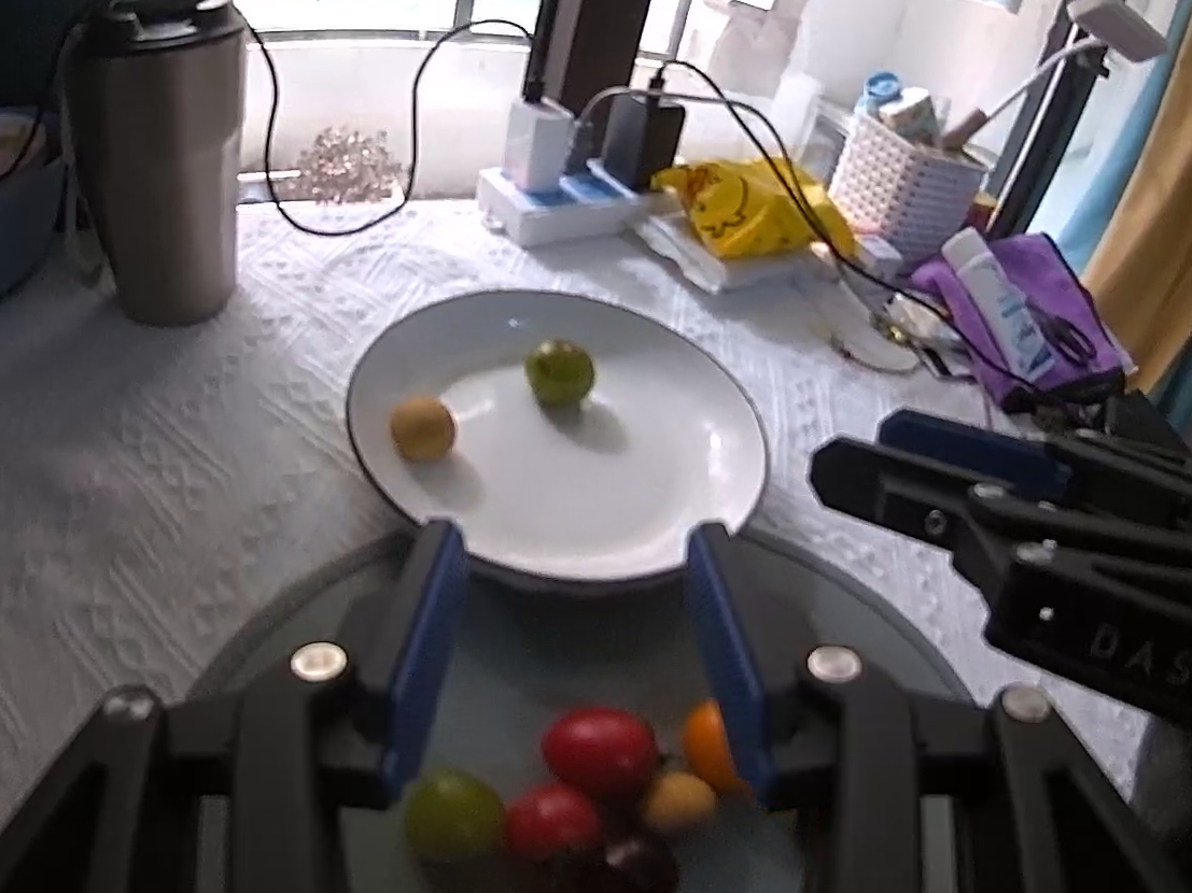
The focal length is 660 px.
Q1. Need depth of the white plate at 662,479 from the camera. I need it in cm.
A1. 28.3

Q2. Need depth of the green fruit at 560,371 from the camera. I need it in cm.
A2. 29.2

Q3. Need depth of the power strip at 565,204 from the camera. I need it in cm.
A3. 42.9

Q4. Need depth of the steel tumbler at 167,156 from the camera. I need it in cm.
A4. 24.4

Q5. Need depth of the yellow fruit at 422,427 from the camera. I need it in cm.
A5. 25.4

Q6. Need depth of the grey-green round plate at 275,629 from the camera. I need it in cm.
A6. 19.9

